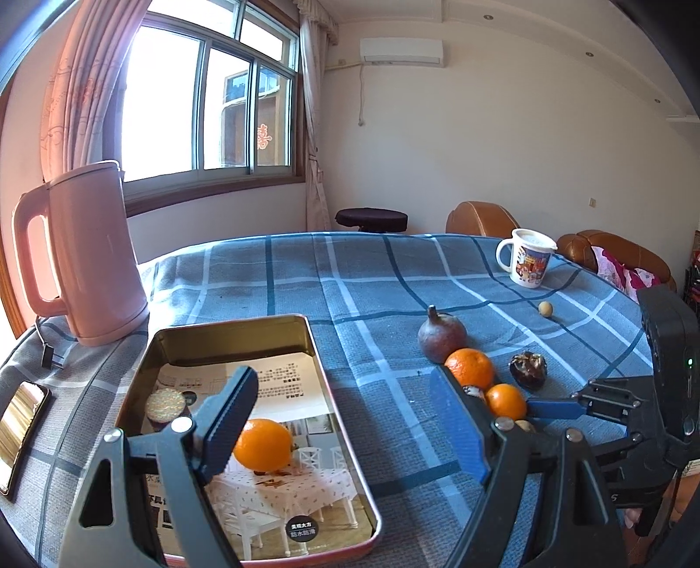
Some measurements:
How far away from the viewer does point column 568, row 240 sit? 1808 mm
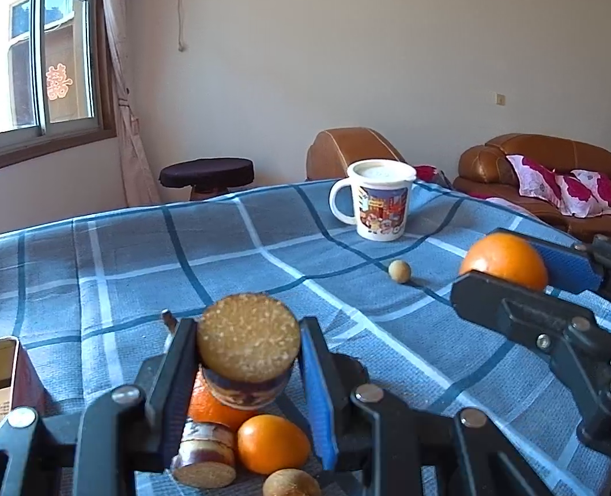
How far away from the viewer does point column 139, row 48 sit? 2119 mm
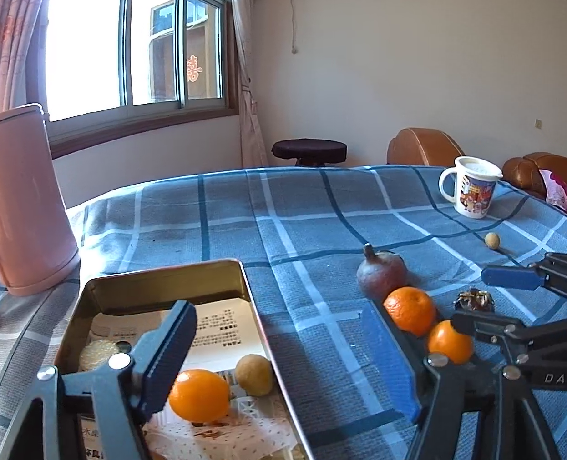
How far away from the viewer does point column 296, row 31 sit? 2102 mm
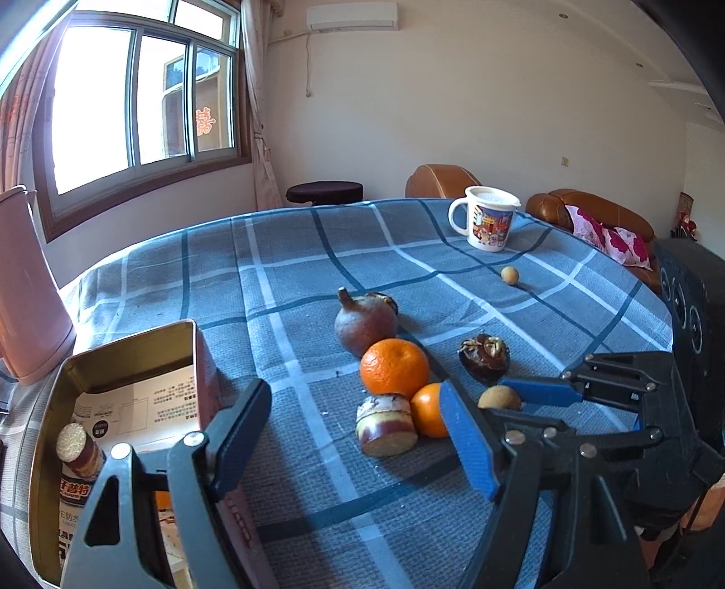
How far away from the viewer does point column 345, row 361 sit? 222 mm
